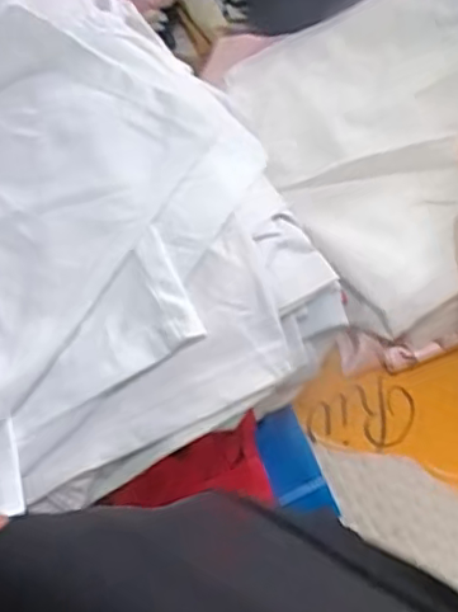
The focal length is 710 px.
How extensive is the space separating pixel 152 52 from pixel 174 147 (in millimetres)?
104

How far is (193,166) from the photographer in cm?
41.1

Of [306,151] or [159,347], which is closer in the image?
[159,347]

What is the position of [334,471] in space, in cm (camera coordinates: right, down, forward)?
(7.0, 10.9, 47.4)

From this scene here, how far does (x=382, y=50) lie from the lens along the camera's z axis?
0.575 meters

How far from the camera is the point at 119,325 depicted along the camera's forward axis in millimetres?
366

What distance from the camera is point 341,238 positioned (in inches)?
20.37

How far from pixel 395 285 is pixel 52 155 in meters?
0.248

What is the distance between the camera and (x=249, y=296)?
389 millimetres

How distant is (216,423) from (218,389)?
18mm

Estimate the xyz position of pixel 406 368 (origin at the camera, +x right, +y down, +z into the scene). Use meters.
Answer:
(0.131, 0.046, 0.520)

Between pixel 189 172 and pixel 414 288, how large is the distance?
0.625ft

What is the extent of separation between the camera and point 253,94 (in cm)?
55.7

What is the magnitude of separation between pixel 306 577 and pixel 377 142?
37.8 cm

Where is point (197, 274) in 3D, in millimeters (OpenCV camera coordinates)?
(-17, -17, 384)

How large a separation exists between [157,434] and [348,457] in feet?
0.561

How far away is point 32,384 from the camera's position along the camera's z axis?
0.352 m

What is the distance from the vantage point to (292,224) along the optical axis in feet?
1.446

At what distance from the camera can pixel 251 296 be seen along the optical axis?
390 millimetres
